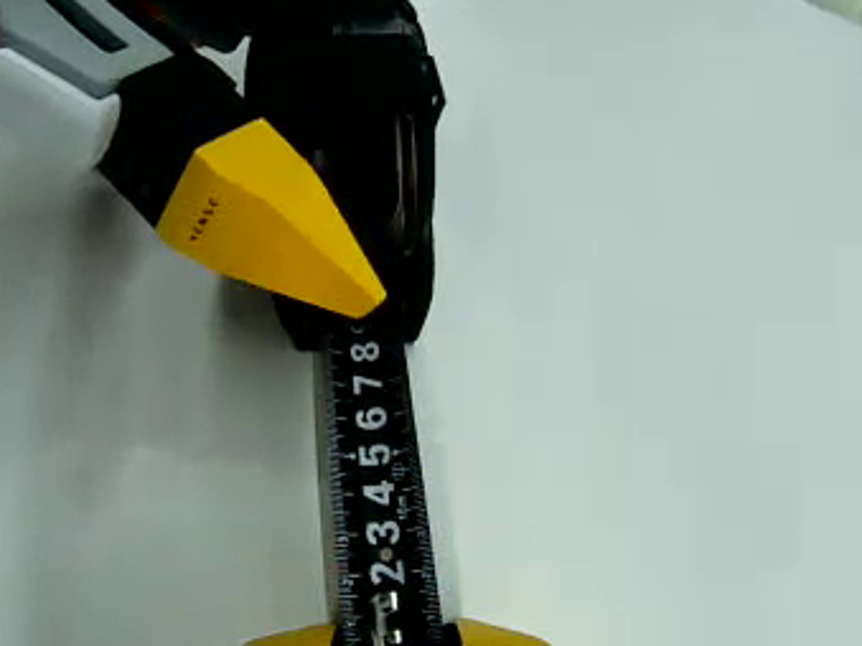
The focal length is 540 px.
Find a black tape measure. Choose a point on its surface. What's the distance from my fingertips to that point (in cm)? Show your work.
Where the fingertips would meet: pixel (414, 602), depth ≈ 12.5 cm
Black tape measure: pixel (385, 586), depth ≈ 11.2 cm
Ahead = object depth − fingertip depth = 11.2 − 12.5 = -1.3 cm
Right of the fingertips ≈ -0.7 cm
Down from the fingertips ≈ -1.1 cm
Total distance = √(ahead² + right² + down²) = √((-1.3)² + (-0.7)² + (-1.1)²) = 1.8 cm
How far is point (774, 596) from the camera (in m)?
0.126
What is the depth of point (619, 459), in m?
0.148
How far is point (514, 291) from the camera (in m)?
0.174
